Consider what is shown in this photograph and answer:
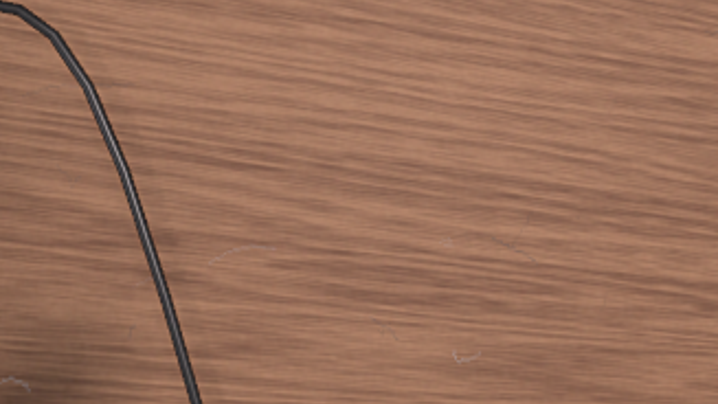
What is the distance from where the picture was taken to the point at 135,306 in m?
0.23

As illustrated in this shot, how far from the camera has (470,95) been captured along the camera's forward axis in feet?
0.79

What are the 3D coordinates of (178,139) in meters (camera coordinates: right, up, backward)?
(-0.046, 0.016, -0.226)

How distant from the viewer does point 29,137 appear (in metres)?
0.22

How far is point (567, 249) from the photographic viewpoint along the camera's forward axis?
0.827 feet

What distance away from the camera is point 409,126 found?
0.781 ft

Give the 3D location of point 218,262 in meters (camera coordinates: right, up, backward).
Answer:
(-0.037, -0.016, -0.232)

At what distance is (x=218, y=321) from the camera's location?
23.4cm

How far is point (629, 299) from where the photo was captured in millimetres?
258

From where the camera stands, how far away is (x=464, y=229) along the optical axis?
245mm

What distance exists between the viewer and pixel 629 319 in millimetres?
259
